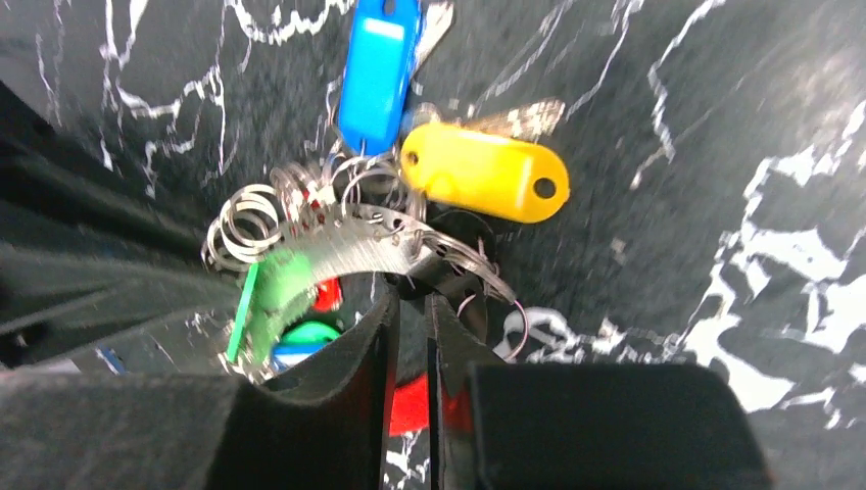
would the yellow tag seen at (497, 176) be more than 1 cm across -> yes
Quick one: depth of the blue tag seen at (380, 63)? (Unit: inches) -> The camera is 4.9 in from the blue tag seen at (380, 63).
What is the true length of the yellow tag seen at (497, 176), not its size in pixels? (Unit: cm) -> Around 4.9 cm long.
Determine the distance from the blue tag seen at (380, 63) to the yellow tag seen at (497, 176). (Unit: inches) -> They're about 1.8 in apart.
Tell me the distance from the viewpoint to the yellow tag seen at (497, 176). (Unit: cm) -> The yellow tag seen at (497, 176) sits about 11.9 cm away.
